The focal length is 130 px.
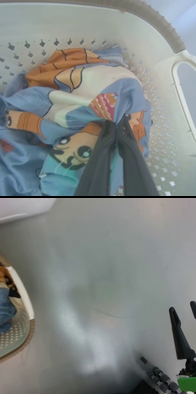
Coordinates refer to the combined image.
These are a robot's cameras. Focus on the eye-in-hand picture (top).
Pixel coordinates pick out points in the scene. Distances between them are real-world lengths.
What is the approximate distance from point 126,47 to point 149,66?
0.03 m

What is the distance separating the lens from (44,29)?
0.358 feet

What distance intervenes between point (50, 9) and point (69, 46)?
43 millimetres

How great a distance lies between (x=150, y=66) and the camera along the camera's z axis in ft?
0.47

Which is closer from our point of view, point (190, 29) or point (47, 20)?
point (47, 20)

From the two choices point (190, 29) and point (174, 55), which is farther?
point (190, 29)

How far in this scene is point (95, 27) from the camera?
4.69 inches

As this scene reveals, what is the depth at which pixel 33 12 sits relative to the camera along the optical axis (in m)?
0.09

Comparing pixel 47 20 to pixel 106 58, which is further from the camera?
pixel 106 58

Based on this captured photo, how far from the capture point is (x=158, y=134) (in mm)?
164

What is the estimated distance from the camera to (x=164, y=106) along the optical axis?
5.77 inches

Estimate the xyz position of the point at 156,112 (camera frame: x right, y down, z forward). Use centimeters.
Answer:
(7.2, 1.7, 15.9)

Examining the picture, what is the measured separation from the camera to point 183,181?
13.6 centimetres

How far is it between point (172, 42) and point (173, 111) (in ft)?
0.24

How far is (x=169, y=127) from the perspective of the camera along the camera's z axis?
148 millimetres

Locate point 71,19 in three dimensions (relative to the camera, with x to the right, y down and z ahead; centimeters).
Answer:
(-2.1, -6.1, 10.6)
